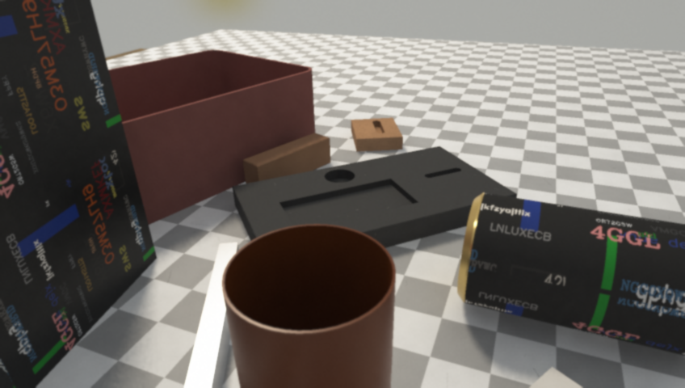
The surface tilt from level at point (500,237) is 42°.
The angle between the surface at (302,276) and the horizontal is 90°.
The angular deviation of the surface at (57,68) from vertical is 0°.
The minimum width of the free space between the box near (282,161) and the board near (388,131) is 4 cm.
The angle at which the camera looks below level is 28°.
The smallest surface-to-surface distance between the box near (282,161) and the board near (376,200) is 1 cm.
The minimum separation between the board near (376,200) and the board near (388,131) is 4 cm.
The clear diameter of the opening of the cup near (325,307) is 6 cm.
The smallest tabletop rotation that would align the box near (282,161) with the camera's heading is 44°.
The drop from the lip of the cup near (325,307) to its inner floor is 8 cm.
